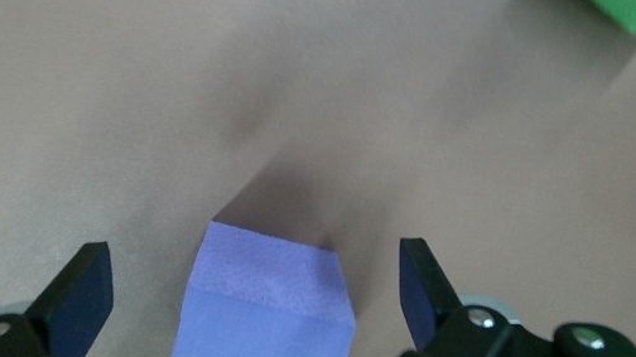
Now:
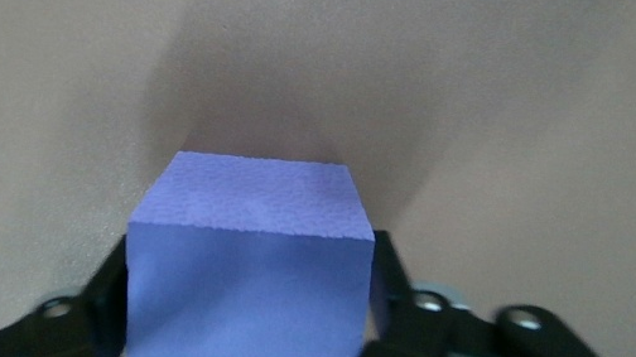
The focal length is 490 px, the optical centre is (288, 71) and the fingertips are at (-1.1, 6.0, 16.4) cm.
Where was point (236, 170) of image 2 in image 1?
[255, 247]
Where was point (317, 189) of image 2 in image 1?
[315, 275]
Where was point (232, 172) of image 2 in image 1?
[253, 248]
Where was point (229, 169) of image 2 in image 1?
[250, 245]
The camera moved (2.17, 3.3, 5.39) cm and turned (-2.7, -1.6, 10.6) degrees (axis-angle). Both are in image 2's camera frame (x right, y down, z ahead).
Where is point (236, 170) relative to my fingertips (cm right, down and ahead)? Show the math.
In image 1: (255, 247)
Lens distortion: small
With the camera's turn undone = (255, 247) rotated by (2.7, 1.6, -10.6) degrees = (299, 223)
Parallax in x = 299 - 236 = 63 px
Pixels from centre = 299 - 288 = 11 px
Depth = (focal length * move right - pixels from centre * move ahead) / parallax = (490 * 2.17 - 11 * 5.39) / 63 = (1063.3 - 59.29) / 63 = 1004.01 / 63 = 15.9 cm
Right of the camera = (x - centre x) * depth / focal length = (236 - 288) * 15.9 / 490 = -1.7 cm
Down from the camera = (y - centre y) * depth / focal length = (170 - 71) * 15.9 / 490 = 3.2 cm
Offset = (right, down, depth) - fingertips = (-1.7, 3.2, 15.9) - (-1.1, 6.0, 16.4) = (-0.6, -2.8, -0.5) cm
Between the fingers? no
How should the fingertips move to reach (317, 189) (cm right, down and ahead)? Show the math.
In image 1: (315, 275)
Lens distortion: small
With the camera's turn undone = (315, 275) rotated by (2.7, 1.6, -10.6) degrees = (363, 240)
Parallax in y = 240 - 189 = 51 px
Pixels from centre = 240 - 71 = 169 px
Depth = (focal length * move down - pixels from centre * move ahead) / parallax = (490 * 3.3 - 169 * 5.39) / 51 = (1617 - 910.91) / 51 = 706.09 / 51 = 13.8 cm
Right of the camera = (x - centre x) * depth / focal length = (317 - 288) * 13.8 / 490 = 0.8 cm
Down from the camera = (y - centre y) * depth / focal length = (189 - 71) * 13.8 / 490 = 3.3 cm
Offset = (right, down, depth) - fingertips = (0.8, 3.3, 13.8) - (-1.1, 6.0, 16.4) = (1.9, -2.7, -2.6) cm
Between the fingers? no
